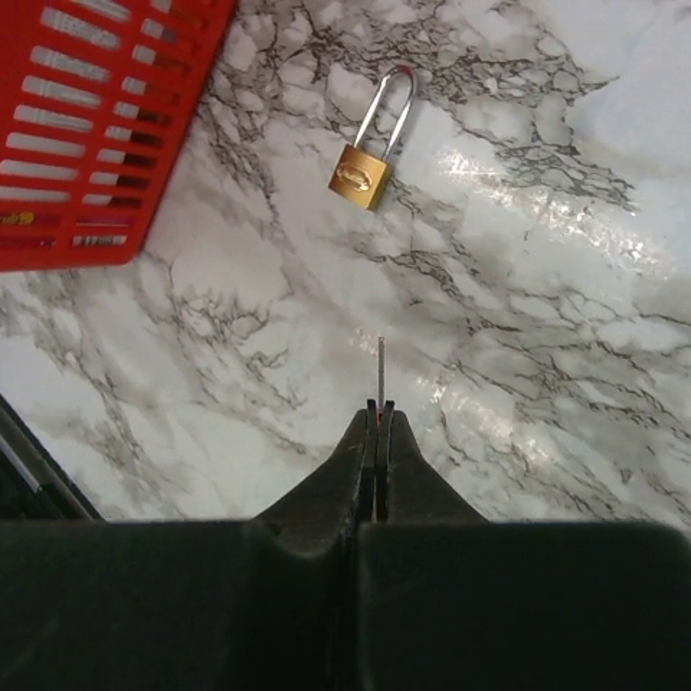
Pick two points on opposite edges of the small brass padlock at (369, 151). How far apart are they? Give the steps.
Real size ≈ 7.4 cm
Endpoints: (350, 201), (405, 66)
Apparent size = √((405 − 350)² + (201 − 66)²) = 146 px
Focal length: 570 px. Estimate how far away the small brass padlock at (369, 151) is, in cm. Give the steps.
Distance = focal length × real size / apparent size = 570 × 7.4 / 146 = 28.9 cm
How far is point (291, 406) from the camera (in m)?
0.34
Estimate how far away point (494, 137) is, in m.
0.27
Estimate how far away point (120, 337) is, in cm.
42.1
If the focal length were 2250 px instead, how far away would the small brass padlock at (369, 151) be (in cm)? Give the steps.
Distance = focal length × real size / apparent size = 2250 × 7.4 / 146 = 114.0 cm
